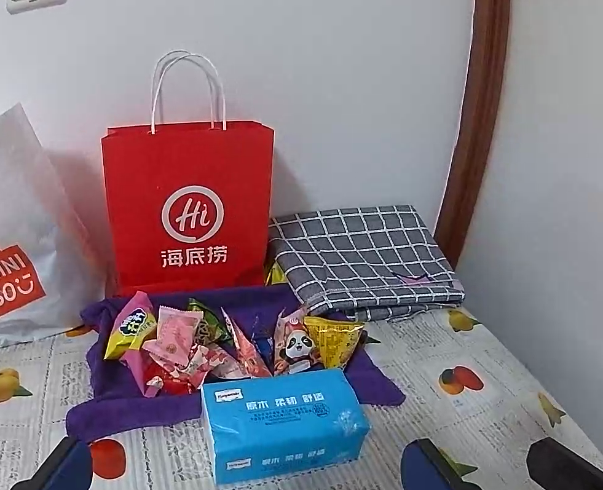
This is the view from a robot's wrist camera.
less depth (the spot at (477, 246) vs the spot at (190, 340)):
spot at (190, 340)
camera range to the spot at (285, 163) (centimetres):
65.6
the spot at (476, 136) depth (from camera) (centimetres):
73.9
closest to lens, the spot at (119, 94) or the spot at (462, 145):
spot at (119, 94)
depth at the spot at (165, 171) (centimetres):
46.4
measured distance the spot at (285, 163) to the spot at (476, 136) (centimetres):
42.7
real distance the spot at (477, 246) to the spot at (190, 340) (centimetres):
67.2
